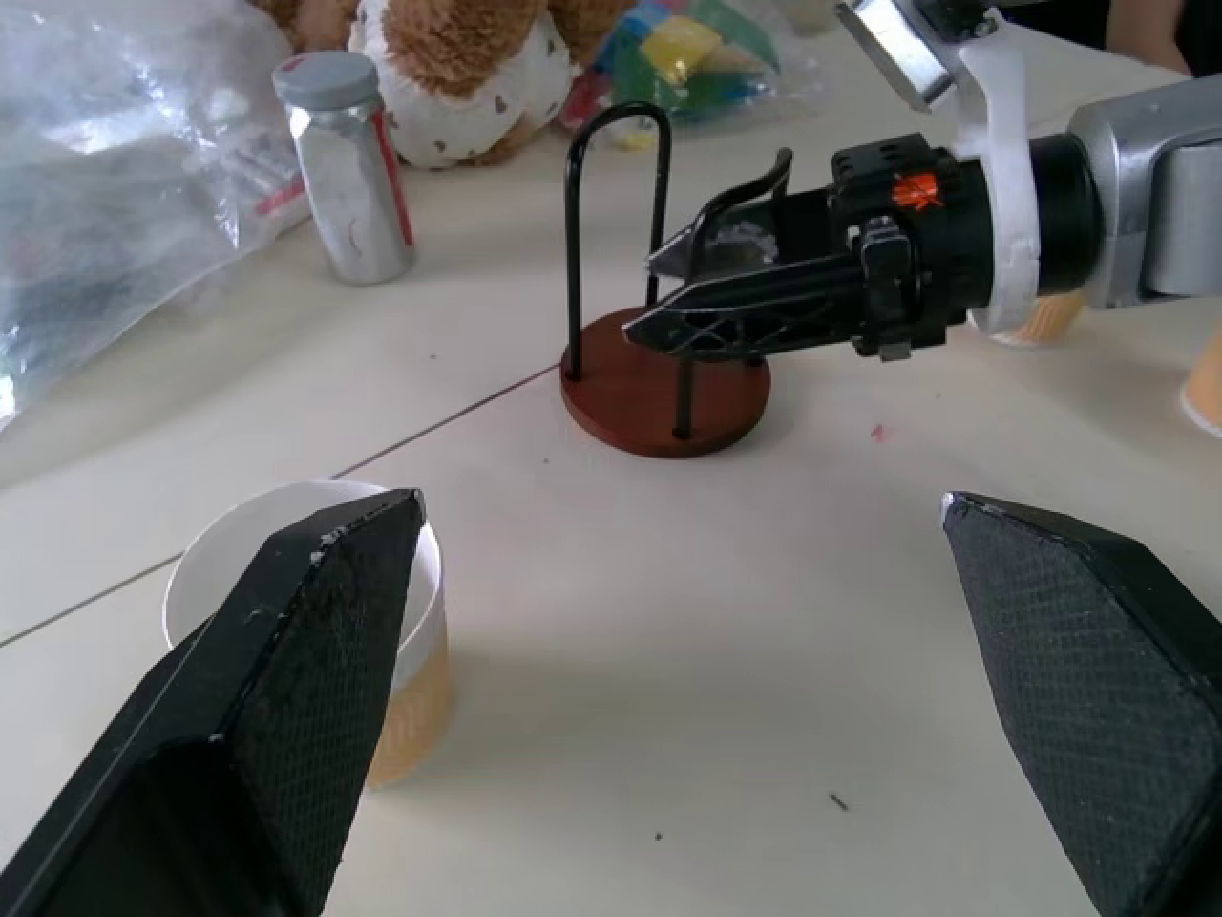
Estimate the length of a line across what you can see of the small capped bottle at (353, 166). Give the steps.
Actual size ≈ 4.7 cm
Endpoints: (303, 179), (394, 156)
Size in pixels = √((394 - 303)² + (179 - 156)²) = 94 px
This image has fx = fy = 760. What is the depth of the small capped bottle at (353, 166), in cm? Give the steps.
Depth = focal length · actual size / size in pixels = 760 · 4.7 / 94 = 38.0 cm
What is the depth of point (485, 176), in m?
0.513
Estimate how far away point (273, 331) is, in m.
0.406
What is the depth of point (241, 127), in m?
0.404
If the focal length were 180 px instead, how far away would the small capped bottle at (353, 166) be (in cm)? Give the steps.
Depth = focal length · actual size / size in pixels = 180 · 4.7 / 94 = 9.0 cm
